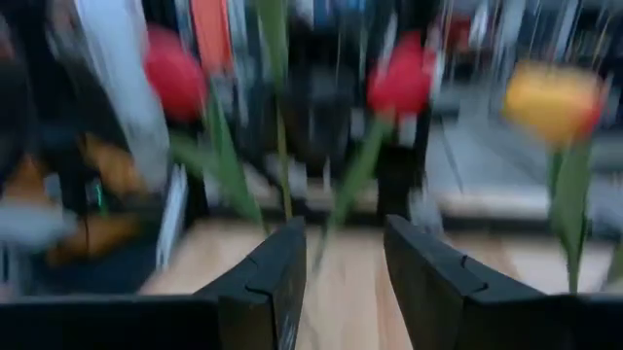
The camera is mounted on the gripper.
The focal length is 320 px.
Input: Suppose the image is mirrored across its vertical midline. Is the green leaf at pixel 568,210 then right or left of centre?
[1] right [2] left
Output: 2
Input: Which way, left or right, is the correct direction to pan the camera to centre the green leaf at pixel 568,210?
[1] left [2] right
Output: 2
